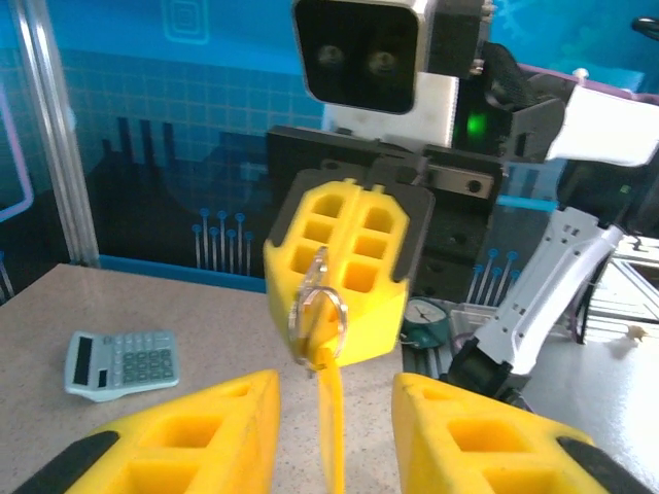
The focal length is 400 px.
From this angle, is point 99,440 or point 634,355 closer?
point 99,440

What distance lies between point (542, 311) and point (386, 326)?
1.286 feet

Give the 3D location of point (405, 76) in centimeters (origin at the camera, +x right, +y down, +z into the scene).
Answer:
(2.5, -5.7, 13.3)

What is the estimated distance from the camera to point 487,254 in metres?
0.777

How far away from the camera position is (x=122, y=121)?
28.81 inches

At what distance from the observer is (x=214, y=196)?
782 millimetres

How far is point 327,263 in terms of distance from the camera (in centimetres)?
12.9

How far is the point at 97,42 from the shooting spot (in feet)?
2.200

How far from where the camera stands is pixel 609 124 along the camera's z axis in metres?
0.327

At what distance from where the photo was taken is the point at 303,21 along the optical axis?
127mm

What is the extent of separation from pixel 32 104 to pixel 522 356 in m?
0.865

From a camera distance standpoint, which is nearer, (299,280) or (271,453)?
(271,453)

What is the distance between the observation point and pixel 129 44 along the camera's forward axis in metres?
0.667

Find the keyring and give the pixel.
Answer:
(327, 391)

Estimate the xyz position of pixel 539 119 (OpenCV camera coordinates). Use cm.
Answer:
(12.9, -7.8, 24.4)

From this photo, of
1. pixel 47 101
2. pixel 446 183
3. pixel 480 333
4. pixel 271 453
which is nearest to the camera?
pixel 271 453

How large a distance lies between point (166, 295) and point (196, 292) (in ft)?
0.180

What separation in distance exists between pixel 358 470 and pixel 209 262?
20.78 inches
